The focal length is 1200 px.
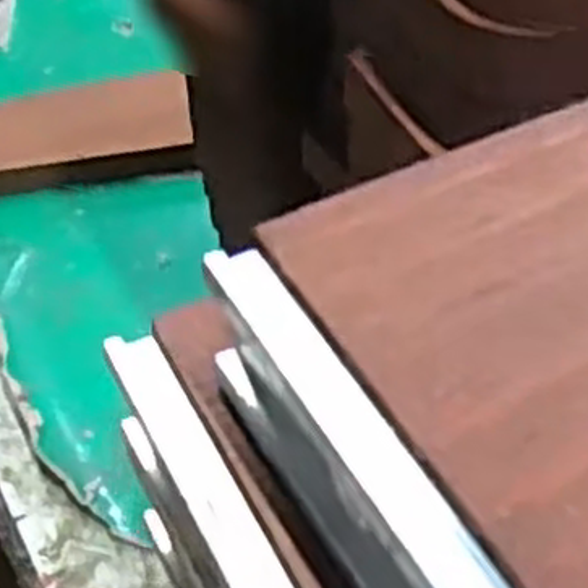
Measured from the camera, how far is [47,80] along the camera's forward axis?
2.194 ft

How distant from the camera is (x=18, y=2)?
2.356 ft

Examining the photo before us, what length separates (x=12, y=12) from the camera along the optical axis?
0.715 metres

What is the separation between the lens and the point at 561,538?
7.6 centimetres

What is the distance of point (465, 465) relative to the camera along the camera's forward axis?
3.17 inches

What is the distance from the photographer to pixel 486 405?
83 mm

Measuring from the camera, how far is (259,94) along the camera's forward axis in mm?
348

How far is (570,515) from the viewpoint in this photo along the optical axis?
3.04 inches

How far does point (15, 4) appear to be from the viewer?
0.718m
